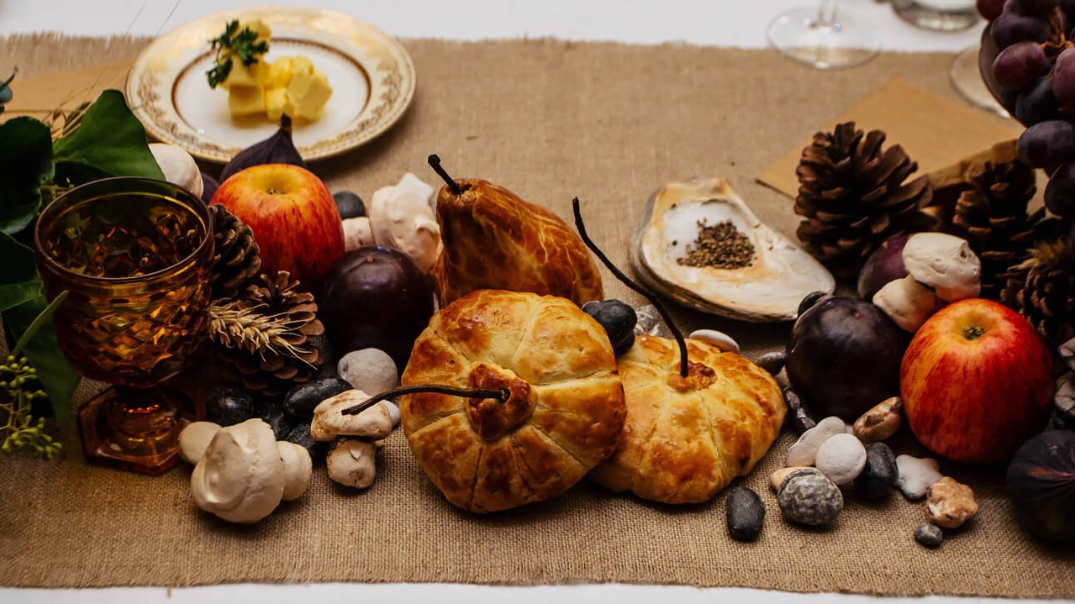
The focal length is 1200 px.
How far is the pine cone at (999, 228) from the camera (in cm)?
78.7
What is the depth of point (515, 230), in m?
0.739
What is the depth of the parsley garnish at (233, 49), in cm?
99.0
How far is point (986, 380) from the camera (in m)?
0.701
